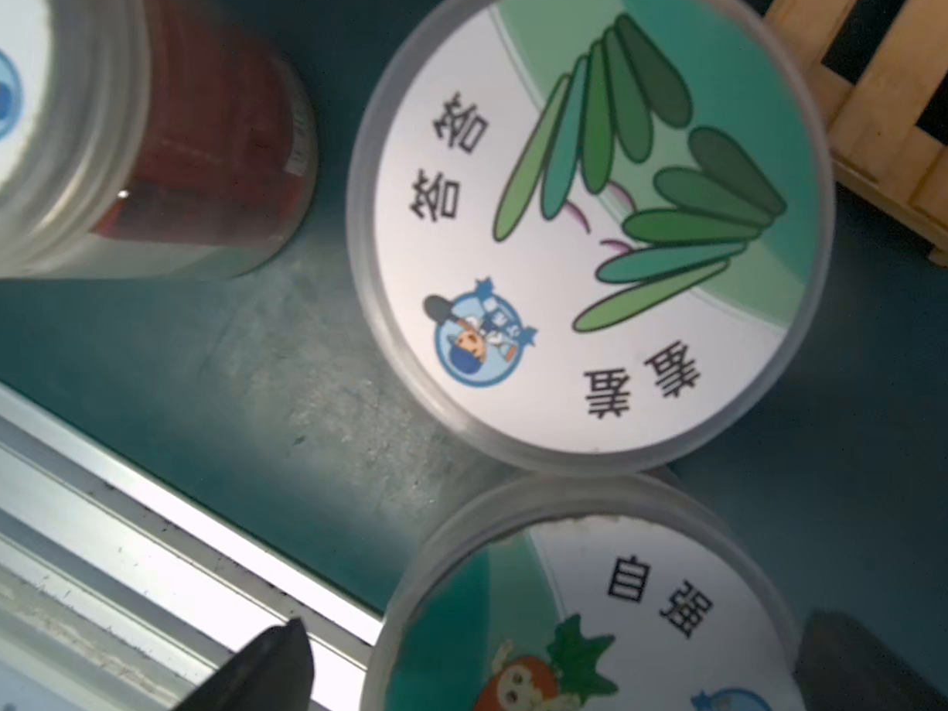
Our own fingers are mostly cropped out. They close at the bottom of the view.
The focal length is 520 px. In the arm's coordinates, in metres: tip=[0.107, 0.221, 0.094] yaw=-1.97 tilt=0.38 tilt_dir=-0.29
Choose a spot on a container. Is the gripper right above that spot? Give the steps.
Container: at (601, 699)
Spot straight below the gripper: (544, 660)
Gap right in the image ≈ 0.010 m
Gap up in the image ≈ -0.004 m
Image right, in the arm's axes = (cos(yaw), sin(yaw)) = (cos(-1.97), sin(-1.97)) = (-0.389, -0.921)
Image up, in the arm's axes = (-sin(yaw), cos(yaw)) = (0.921, -0.389)
Move = gap right * image right + gap up * image up = 0.010 * (-0.389, -0.921) + (-0.004) * (0.921, -0.389) = (-0.008, -0.008) m
Goal = tip + move = (0.107, 0.221) + (-0.008, -0.008) = (0.099, 0.213) m
Length of the move = sqrt((-0.008)^2 + (-0.008)^2) = 0.011 m
Lined up (within 0.02 m)? 0.011 < 0.02, so yes
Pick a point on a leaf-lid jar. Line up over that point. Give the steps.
Leaf-lid jar: at (590, 207)
Spot straight below the gripper: (544, 660)
Gap right in the image ≈ 0.008 m
Gap up in the image ≈ 0.076 m
Image right, in the arm's axes = (cos(yaw), sin(yaw)) = (cos(-1.97), sin(-1.97)) = (-0.389, -0.921)
Image up, in the arm's axes = (-sin(yaw), cos(yaw)) = (0.921, -0.389)
Move = gap right * image right + gap up * image up = 0.008 * (-0.389, -0.921) + 0.076 * (0.921, -0.389) = (0.067, -0.037) m
Goal = tip + move = (0.107, 0.221) + (0.067, -0.037) = (0.174, 0.184) m
Length of the move = sqrt(0.067^2 + (-0.037)^2) = 0.077 m
Lined up already (within 0.02 m)? 0.077 >= 0.02, so no
